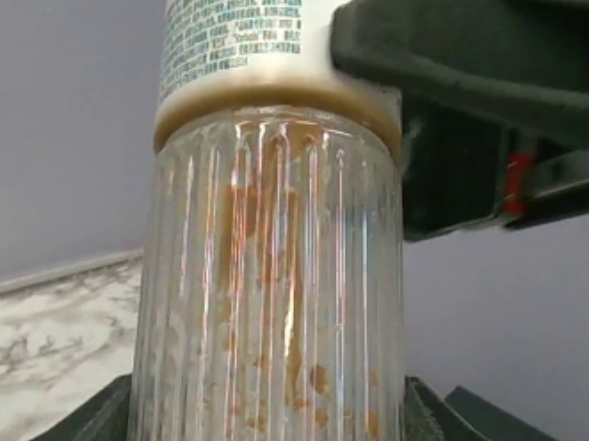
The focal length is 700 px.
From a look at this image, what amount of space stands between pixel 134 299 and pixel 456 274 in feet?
1.23

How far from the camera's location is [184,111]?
0.14 metres

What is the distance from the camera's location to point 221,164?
12.9 centimetres

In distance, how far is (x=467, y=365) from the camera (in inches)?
31.23

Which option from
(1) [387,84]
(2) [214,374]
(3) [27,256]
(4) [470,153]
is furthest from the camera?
(3) [27,256]

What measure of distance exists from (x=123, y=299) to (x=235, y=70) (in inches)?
28.29

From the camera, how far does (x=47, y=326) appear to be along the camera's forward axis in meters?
0.74

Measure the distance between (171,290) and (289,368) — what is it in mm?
28

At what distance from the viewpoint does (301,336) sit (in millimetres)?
114

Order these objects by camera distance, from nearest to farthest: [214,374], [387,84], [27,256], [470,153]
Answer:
[214,374] → [387,84] → [470,153] → [27,256]

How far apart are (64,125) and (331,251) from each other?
0.73 m

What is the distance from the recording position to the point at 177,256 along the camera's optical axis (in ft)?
0.41

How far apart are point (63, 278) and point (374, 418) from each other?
77.6 cm

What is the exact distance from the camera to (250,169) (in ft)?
0.42

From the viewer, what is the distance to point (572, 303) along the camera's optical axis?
2.325 feet

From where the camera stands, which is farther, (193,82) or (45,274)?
(45,274)

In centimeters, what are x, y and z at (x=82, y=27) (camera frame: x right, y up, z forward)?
(-22.4, 20.2, 76.5)

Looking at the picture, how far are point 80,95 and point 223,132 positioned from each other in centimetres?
71.1

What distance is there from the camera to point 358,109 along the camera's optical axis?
13.5cm

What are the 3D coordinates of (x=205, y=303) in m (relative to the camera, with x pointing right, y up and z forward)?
(-0.015, -0.014, 0.119)

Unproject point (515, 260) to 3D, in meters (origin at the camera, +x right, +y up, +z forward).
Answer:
(0.235, -0.043, 0.741)

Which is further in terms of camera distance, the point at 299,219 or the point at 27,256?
the point at 27,256
